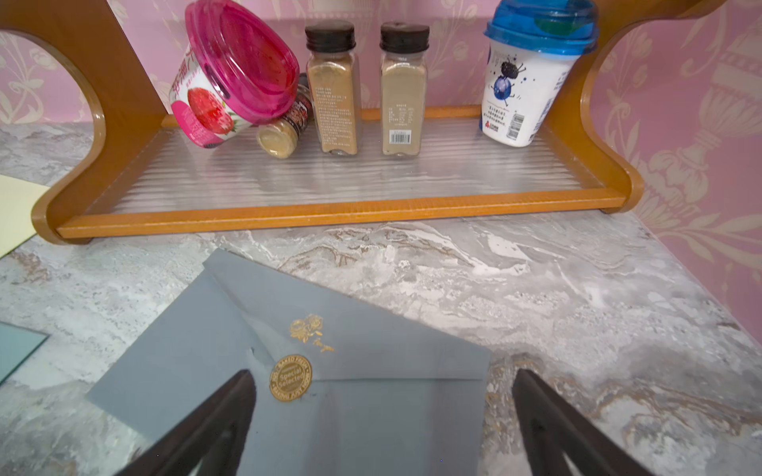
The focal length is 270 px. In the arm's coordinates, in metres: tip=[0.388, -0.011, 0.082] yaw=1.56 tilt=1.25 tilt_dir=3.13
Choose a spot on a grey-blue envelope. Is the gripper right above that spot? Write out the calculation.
Grey-blue envelope: at (330, 370)
Spot straight below the gripper: (382, 431)
Offset right in the picture ≈ -0.032 m
Offset up in the picture ≈ 0.029 m
Picture right, in the arm's axes = (cos(yaw), sin(yaw)) = (cos(1.56), sin(1.56)) = (0.011, 1.000)
Picture up, in the arm's axes = (-sin(yaw), cos(yaw)) = (-1.000, 0.011)
Move = offset right × picture right + offset up × picture up = -0.032 × (0.011, 1.000) + 0.029 × (-1.000, 0.011) = (-0.029, -0.032) m
New position = tip + move = (0.388, -0.011) + (-0.029, -0.032) = (0.359, -0.043) m
Distance to move = √((-0.029)² + (-0.032)²) = 0.043 m
Lined up (within 0.02 m)? 0.043 ≥ 0.02, so no
